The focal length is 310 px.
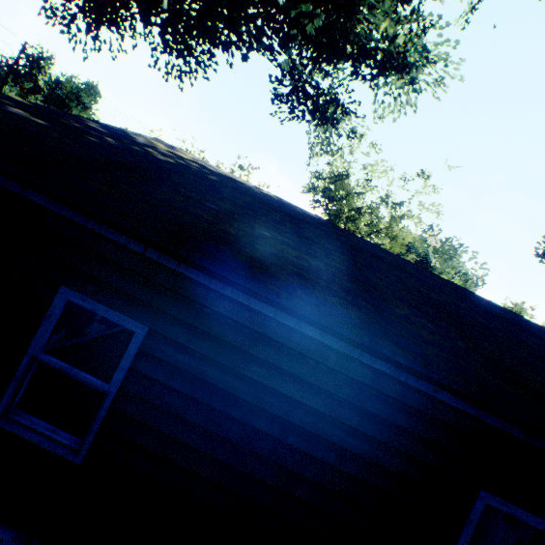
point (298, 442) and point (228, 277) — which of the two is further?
point (298, 442)

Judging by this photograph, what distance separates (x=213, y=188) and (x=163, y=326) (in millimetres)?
2576

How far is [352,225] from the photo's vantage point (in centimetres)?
2572

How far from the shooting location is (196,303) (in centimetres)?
337

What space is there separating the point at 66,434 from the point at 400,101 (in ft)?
94.8

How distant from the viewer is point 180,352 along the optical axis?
3.35 m

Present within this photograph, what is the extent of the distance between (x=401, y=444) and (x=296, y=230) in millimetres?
3177

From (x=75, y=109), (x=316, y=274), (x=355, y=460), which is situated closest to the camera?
(x=316, y=274)

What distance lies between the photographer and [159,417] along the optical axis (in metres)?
3.33

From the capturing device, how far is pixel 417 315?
11.0ft

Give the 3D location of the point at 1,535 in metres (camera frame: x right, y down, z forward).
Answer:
(-2.74, 2.67, 3.20)

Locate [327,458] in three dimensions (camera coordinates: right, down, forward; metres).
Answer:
(0.59, 2.00, 3.29)

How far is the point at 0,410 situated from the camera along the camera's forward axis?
131 inches

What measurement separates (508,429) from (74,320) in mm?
8373

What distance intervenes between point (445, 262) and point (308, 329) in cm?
8168

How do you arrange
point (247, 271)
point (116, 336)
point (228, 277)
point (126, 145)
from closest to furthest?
point (228, 277)
point (247, 271)
point (126, 145)
point (116, 336)

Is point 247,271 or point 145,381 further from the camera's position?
point 145,381

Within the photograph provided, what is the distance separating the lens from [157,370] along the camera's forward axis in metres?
3.35

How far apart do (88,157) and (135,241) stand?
6.10ft

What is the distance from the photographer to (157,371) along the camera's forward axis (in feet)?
11.0

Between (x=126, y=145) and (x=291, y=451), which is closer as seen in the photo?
(x=291, y=451)

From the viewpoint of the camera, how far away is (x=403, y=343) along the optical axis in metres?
2.34

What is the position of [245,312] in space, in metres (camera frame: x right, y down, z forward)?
(-0.29, 0.44, 3.36)
